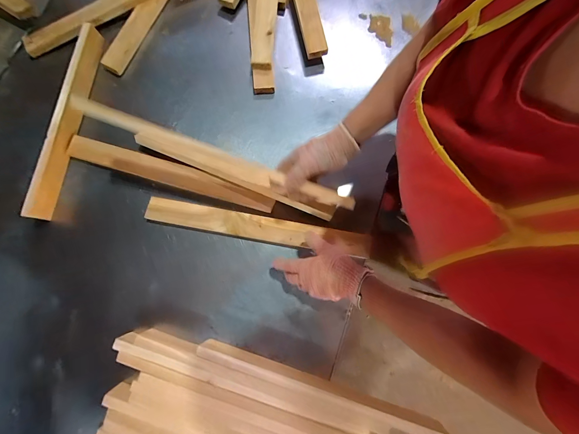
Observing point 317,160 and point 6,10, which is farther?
point 6,10

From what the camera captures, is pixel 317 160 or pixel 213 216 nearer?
pixel 317 160

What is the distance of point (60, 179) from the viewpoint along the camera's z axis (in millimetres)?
595

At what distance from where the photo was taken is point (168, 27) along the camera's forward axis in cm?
69.8

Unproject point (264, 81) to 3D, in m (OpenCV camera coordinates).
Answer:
(-0.064, -0.336, 0.635)

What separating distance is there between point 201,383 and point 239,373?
0.07 metres

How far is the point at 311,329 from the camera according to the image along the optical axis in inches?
21.17

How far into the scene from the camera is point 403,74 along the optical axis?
397 mm

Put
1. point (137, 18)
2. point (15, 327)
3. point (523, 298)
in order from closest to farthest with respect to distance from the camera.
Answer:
point (523, 298), point (15, 327), point (137, 18)

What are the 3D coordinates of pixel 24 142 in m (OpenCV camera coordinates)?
(-0.673, -0.190, 0.647)

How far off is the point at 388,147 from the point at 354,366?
3.386 ft

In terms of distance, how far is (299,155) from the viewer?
1.489 ft

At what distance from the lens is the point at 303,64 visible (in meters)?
0.66

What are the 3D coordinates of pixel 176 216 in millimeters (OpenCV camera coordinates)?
(-252, -1, 568)

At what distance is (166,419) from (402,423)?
16.84 inches

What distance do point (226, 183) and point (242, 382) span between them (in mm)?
402

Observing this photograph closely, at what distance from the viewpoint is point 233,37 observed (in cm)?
69.3

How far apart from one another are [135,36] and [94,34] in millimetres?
99

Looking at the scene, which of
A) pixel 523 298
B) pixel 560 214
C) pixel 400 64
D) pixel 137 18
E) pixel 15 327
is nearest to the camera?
pixel 560 214

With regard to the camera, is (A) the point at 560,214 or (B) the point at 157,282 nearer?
(A) the point at 560,214

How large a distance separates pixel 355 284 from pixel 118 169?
59.4 centimetres

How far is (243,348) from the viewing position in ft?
1.72

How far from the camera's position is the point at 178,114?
2.115ft
